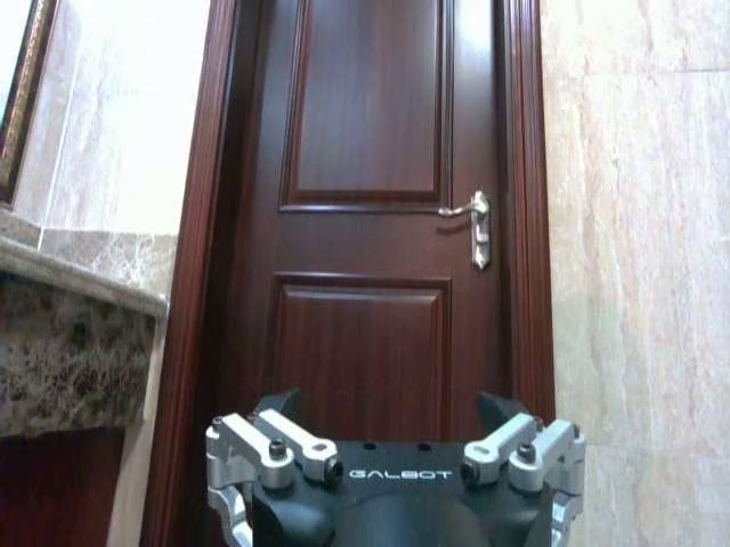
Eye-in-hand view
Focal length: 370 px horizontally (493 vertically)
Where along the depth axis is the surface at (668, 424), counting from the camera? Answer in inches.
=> Depth: 26.9 inches.
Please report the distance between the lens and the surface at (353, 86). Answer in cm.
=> I'd estimate 100.9 centimetres.
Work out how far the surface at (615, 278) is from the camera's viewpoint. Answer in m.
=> Roughly 0.740 metres from the viewpoint.
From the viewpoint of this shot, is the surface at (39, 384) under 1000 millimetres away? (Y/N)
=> Y.
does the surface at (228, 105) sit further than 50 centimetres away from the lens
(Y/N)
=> Y.
